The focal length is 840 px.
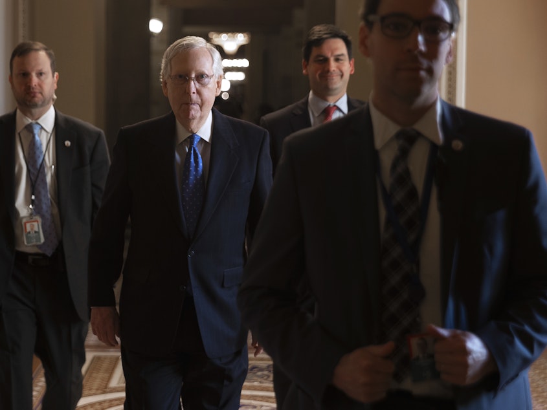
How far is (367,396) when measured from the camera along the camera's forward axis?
62.3 inches

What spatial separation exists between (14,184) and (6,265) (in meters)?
0.42

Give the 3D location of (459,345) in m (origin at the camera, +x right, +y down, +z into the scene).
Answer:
(0.35, 0.27, 1.59)

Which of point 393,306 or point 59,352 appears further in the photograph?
point 59,352

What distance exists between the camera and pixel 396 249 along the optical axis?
5.62 feet

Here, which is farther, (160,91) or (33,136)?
(160,91)

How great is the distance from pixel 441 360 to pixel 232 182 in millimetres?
1835

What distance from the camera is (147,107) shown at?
12.3 meters

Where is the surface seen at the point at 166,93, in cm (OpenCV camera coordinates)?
(-44, -46, 348)

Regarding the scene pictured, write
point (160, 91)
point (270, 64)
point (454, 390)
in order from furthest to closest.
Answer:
point (270, 64) > point (160, 91) > point (454, 390)

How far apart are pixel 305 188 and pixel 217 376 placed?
5.51 feet

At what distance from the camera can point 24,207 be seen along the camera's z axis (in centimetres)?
423

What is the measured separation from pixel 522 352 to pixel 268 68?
16507mm

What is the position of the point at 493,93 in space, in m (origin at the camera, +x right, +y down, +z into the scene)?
(2.00, -1.01, 7.61)

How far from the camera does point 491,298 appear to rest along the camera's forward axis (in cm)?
172

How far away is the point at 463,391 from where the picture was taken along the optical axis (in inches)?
65.5

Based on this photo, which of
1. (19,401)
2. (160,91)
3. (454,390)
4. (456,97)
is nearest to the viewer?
(454,390)

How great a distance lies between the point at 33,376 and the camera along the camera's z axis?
5926mm

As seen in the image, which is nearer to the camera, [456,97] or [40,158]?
[40,158]

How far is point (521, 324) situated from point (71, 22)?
838 centimetres

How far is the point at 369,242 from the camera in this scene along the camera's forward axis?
1.71 m

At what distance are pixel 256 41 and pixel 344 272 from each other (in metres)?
19.5

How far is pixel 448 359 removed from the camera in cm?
158
